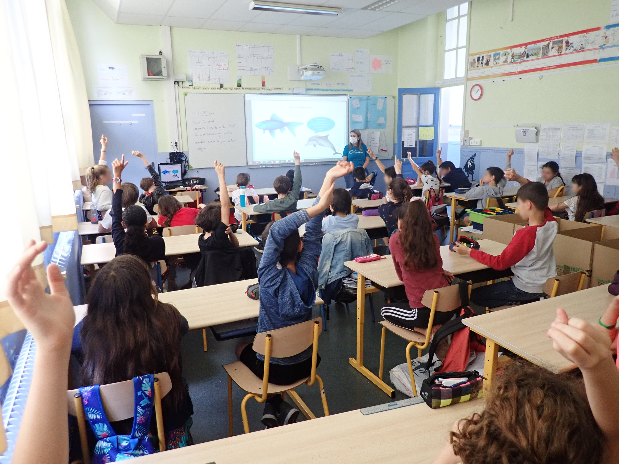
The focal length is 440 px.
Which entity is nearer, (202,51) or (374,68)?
(202,51)

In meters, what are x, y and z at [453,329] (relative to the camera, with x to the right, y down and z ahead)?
(0.74, 0.50, 2.24)

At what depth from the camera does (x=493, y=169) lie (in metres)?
5.99

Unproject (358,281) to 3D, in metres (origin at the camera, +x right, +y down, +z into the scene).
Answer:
(0.34, 0.34, 2.98)

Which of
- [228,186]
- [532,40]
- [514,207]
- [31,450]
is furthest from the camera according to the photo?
[228,186]

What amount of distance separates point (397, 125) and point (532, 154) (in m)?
3.10

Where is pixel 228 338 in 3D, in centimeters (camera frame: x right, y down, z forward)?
(-50, 66, 270)

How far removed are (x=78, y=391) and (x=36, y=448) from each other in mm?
720

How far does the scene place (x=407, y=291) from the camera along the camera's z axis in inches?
109

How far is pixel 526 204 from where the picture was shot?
295 centimetres

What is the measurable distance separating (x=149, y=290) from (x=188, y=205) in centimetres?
536

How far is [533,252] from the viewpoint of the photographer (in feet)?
9.58

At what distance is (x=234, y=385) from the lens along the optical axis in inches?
115

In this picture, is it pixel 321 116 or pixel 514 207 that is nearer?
pixel 514 207

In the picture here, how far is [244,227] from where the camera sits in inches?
216

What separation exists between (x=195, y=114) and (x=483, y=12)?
17.1 ft

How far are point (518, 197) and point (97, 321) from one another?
2.72 m

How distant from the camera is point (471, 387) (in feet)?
5.02

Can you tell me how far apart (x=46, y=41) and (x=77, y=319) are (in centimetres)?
261

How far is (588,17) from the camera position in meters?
5.75

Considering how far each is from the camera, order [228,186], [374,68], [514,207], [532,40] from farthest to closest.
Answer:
[374,68], [228,186], [532,40], [514,207]

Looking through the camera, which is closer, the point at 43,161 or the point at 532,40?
the point at 43,161

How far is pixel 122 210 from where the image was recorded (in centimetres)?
334
